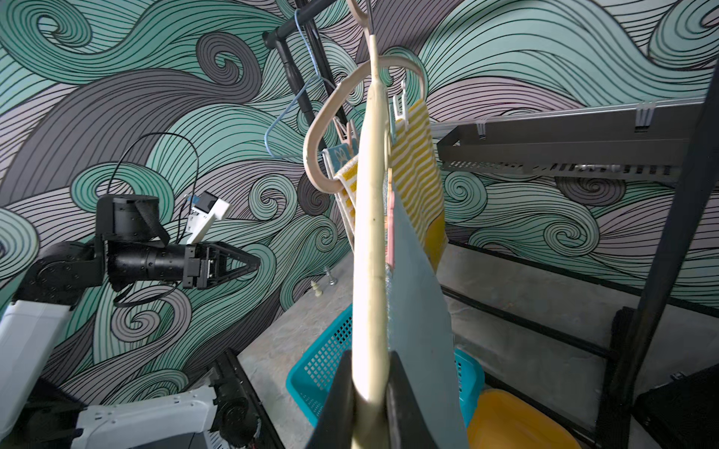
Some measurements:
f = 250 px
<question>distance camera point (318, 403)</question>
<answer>565 millimeters</answer>
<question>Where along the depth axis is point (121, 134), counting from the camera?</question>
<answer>575 millimeters</answer>
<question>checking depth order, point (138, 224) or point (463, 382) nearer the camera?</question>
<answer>point (138, 224)</answer>
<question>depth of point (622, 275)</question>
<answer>611 millimeters</answer>
